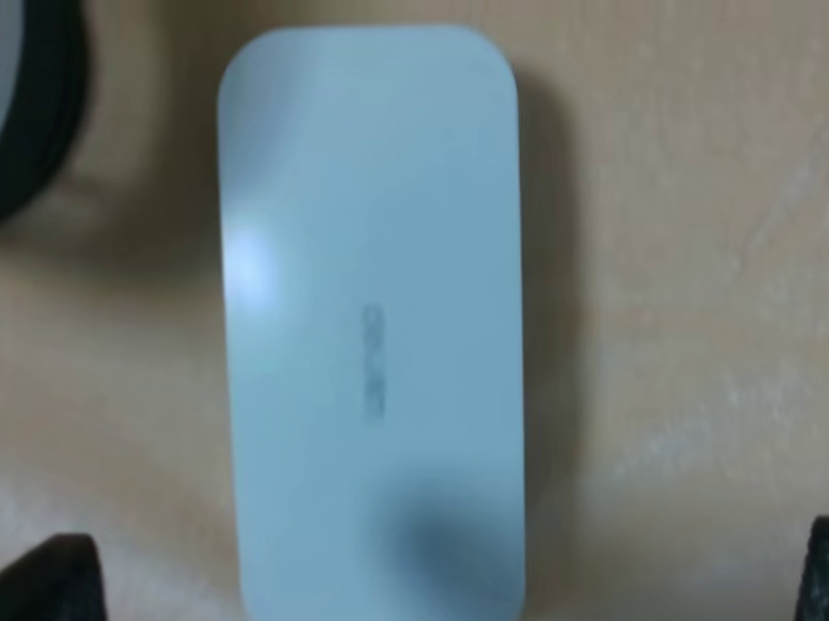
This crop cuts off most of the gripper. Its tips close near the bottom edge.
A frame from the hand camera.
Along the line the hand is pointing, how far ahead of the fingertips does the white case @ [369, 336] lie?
7.2 centimetres

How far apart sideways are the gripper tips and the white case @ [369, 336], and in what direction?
1.4 centimetres to the left

